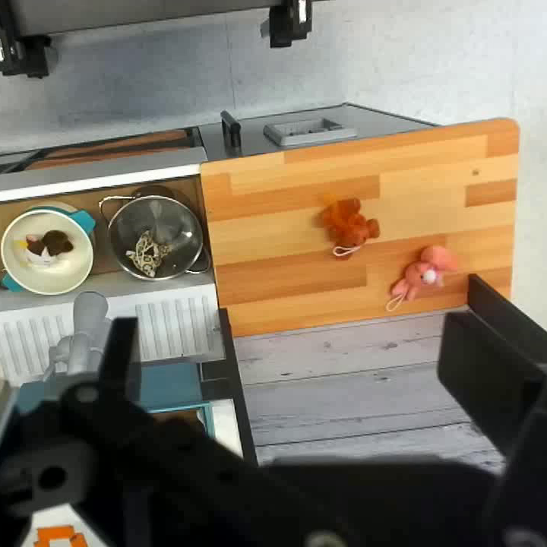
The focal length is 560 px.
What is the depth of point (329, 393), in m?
0.63
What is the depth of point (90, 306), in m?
0.57
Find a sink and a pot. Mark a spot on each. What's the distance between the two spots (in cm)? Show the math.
Sink: at (81, 179), depth ≈ 72.2 cm
Pot: at (61, 280), depth ≈ 78.5 cm
Offset in the image plane ≈ 13.8 cm
Depth offset = 78.5 - 72.2 = 6.3 cm
Distance = √(offset in the image plane² + depth offset²) = √(13.8² + 6.3²) = 15.2 cm
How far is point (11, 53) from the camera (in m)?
0.67
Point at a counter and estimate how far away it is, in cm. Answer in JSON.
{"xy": [277, 263], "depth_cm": 72.2}
